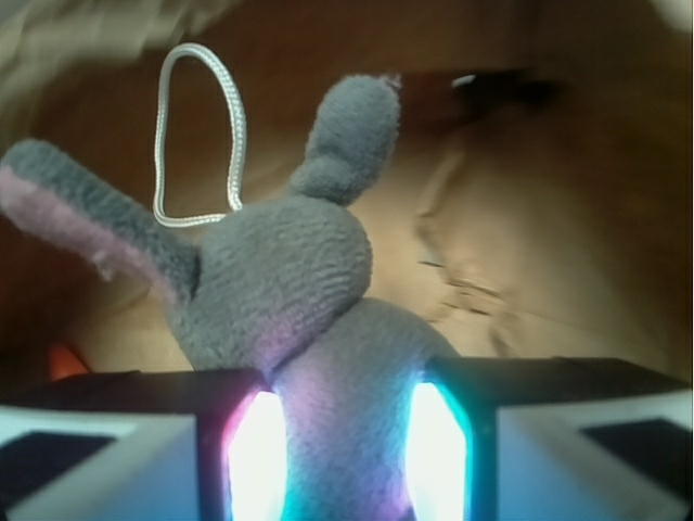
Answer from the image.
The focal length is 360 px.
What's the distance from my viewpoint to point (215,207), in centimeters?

17.5 centimeters

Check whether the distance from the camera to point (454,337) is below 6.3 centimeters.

no

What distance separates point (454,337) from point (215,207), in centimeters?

12.5 centimeters

